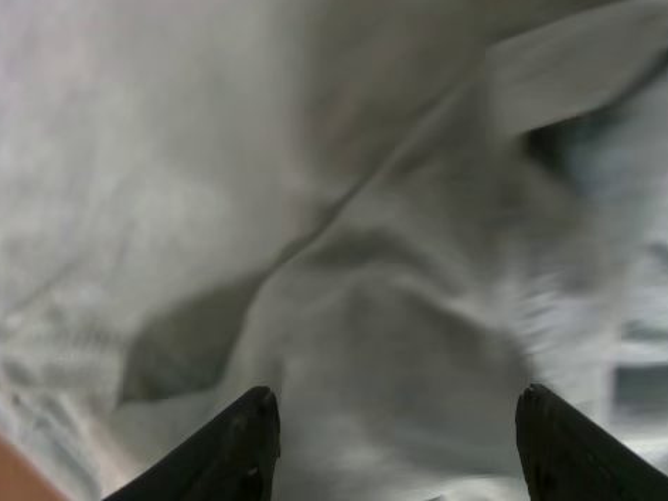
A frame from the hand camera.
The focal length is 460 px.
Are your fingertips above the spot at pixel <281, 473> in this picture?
yes
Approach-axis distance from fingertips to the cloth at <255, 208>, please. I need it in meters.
0.057
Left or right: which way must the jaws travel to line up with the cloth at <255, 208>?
left
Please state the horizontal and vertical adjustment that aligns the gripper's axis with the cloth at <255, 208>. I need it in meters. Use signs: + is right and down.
[-0.042, -0.022]
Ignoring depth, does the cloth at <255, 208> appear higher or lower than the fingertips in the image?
higher
